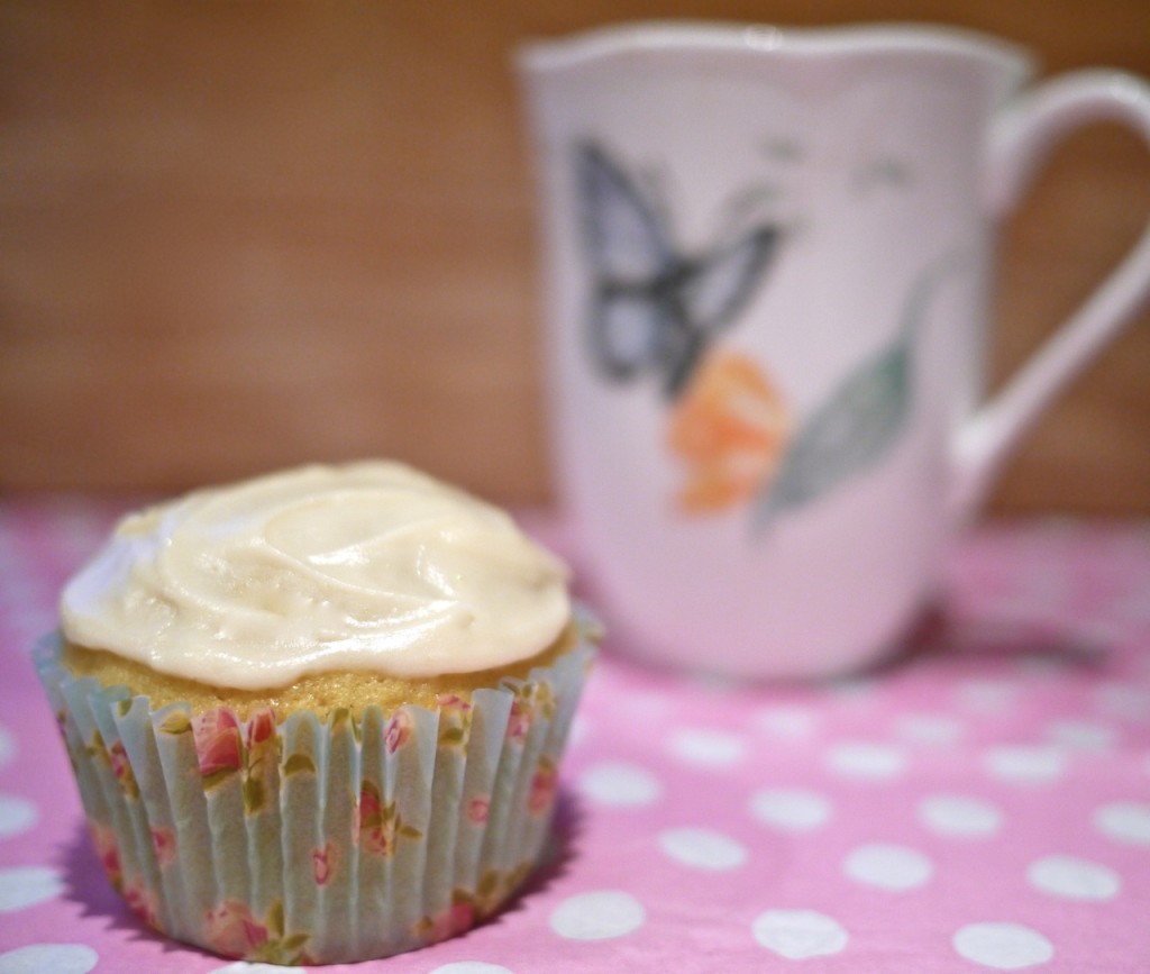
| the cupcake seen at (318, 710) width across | 6.7 centimetres |
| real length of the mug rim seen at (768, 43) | 8.0 centimetres |
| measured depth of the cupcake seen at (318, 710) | 22.0 centimetres |
